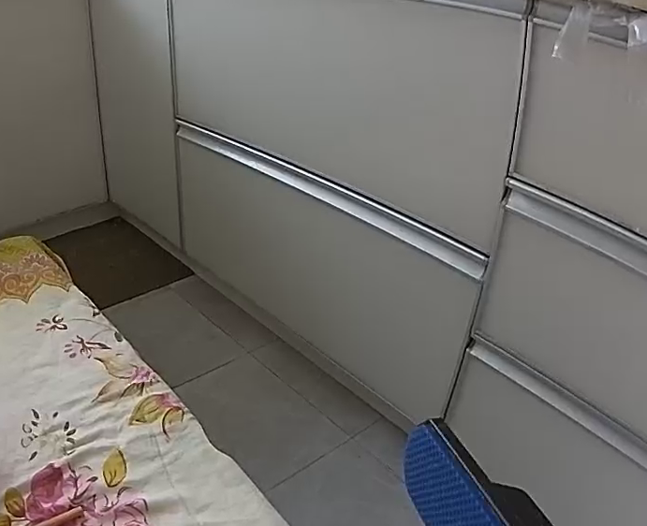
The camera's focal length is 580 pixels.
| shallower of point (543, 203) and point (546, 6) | point (546, 6) |
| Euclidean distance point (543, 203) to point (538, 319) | 14 cm |
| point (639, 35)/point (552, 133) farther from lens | point (552, 133) |
